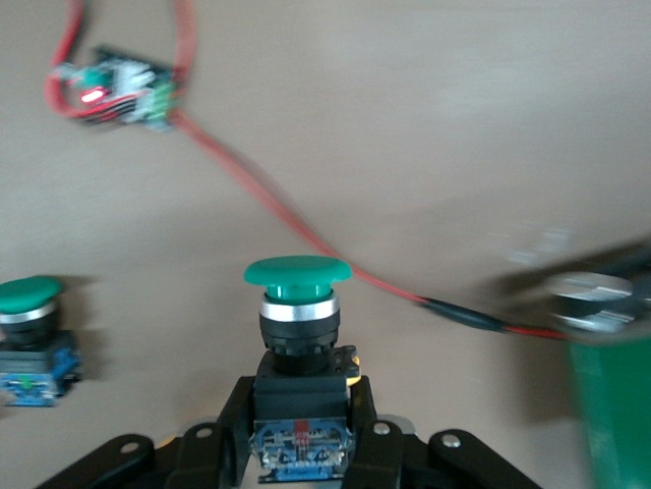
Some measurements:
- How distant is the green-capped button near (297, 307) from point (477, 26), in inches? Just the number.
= 7.6
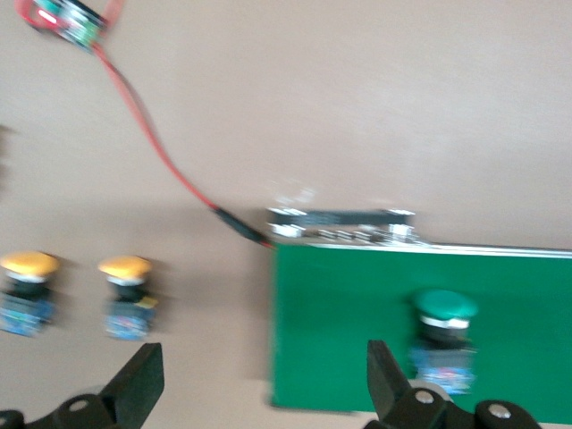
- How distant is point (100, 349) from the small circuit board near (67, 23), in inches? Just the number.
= 13.0
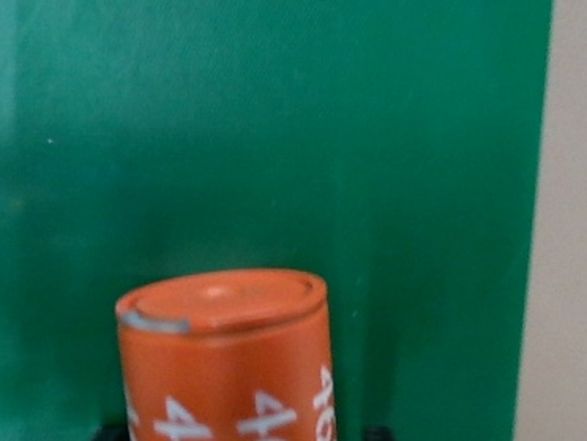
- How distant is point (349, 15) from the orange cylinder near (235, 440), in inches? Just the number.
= 3.8
